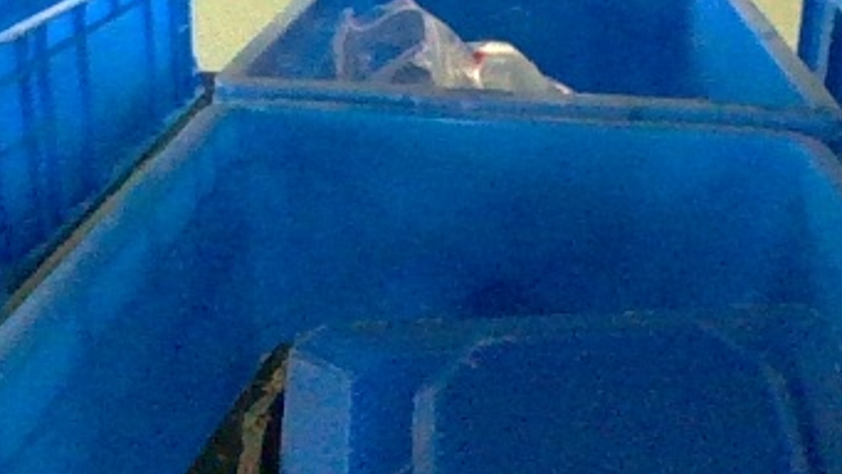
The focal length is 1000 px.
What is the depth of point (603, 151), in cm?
52.5
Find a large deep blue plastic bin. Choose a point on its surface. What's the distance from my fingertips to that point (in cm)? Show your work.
Where the fingertips would meet: pixel (540, 376), depth ~ 10.0 cm
Large deep blue plastic bin: pixel (687, 25), depth ~ 92.8 cm
Forward = object depth - fingertip depth = 92.8 - 10.0 = 82.8 cm
Right of the fingertips ~ 20.9 cm
Down from the fingertips ~ -14.1 cm
Total distance = sqrt(forward**2 + right**2 + down**2) = sqrt(82.8**2 + 20.9**2 + (-14.1)**2) = 86.6 cm
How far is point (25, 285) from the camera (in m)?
0.678
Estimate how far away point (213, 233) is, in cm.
49.6
